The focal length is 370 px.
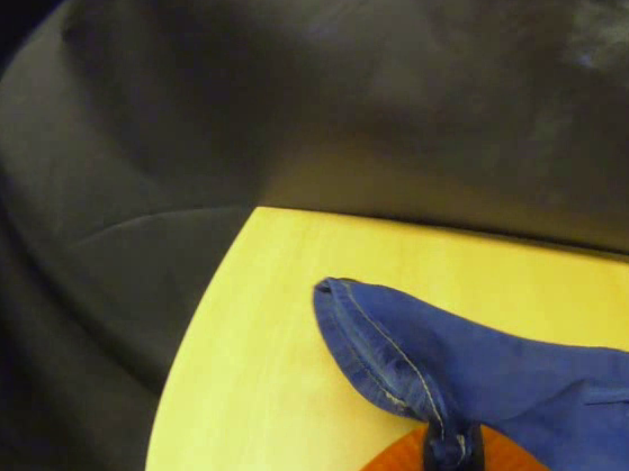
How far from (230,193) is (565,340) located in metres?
0.443

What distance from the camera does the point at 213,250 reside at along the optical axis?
0.530 m

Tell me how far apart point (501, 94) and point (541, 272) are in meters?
0.247

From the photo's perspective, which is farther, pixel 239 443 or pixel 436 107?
pixel 436 107

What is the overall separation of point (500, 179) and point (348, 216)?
0.203 metres

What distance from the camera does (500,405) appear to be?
0.234 metres

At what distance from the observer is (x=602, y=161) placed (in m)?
0.278

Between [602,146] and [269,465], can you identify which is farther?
[602,146]

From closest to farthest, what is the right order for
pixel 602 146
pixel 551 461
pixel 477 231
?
pixel 551 461 → pixel 602 146 → pixel 477 231

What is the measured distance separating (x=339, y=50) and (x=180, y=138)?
8.42 inches

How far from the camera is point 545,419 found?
0.689ft

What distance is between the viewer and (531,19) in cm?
21.0

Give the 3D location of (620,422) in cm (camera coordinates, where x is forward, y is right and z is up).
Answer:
(18.5, 24.9, -18.6)

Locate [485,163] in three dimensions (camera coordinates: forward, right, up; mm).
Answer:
(338, 171, 90)

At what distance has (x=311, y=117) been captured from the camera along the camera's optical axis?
35.6 cm

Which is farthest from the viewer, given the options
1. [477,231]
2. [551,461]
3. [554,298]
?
[477,231]

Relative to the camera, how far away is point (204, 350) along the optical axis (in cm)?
32.6

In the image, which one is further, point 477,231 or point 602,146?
point 477,231

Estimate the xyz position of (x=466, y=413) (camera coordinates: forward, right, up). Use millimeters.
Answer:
(235, 111, -162)

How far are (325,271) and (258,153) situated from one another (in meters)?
0.171

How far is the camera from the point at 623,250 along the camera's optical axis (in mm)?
357

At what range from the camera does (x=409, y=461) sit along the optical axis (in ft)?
0.321

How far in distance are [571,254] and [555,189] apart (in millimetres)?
129
